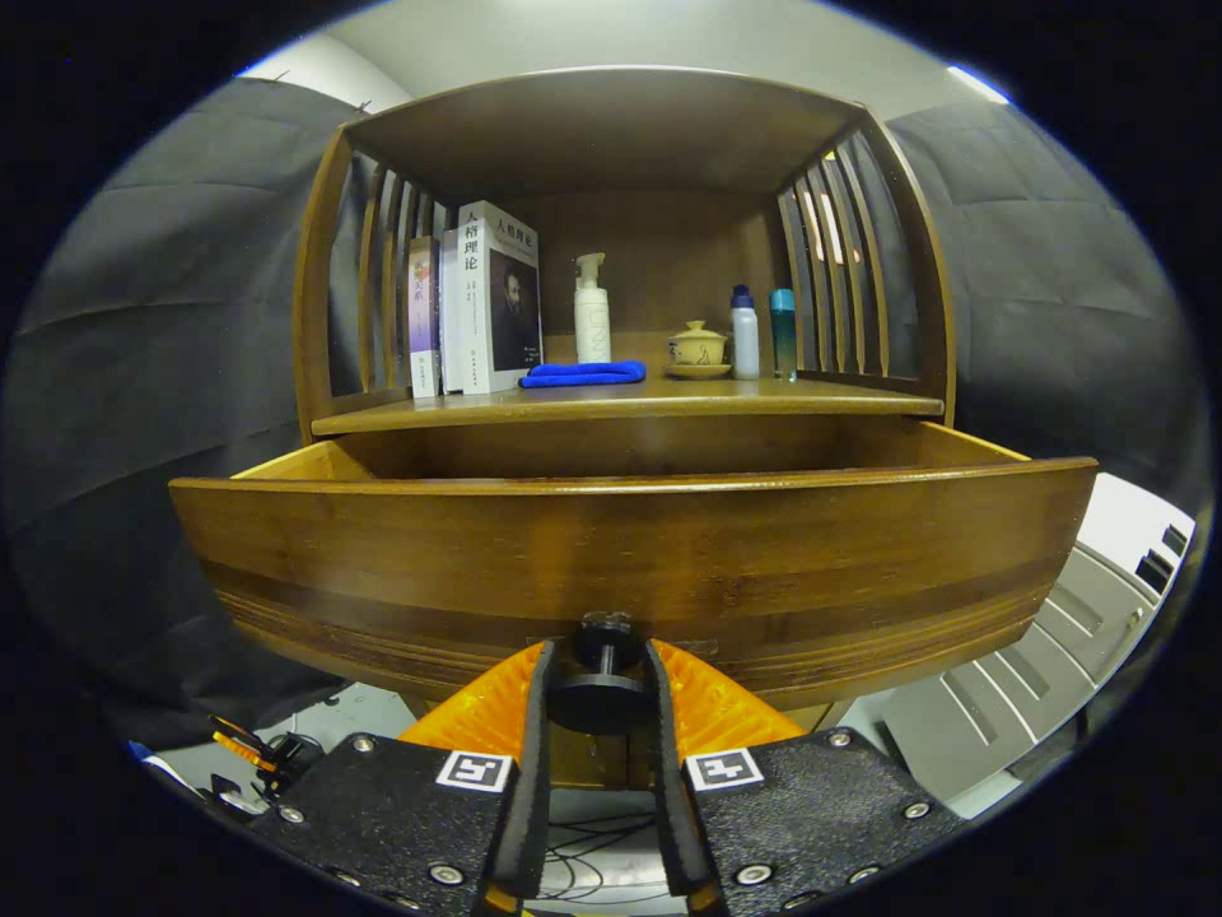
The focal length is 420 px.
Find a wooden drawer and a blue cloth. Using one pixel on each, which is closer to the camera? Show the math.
Wooden drawer: pixel (831, 549), depth ≈ 12.5 cm
Blue cloth: pixel (588, 373), depth ≈ 47.7 cm
Compare the depths: 12.5 < 47.7
Answer: wooden drawer
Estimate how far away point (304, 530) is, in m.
0.145
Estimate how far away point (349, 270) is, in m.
0.835
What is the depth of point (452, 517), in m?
0.132
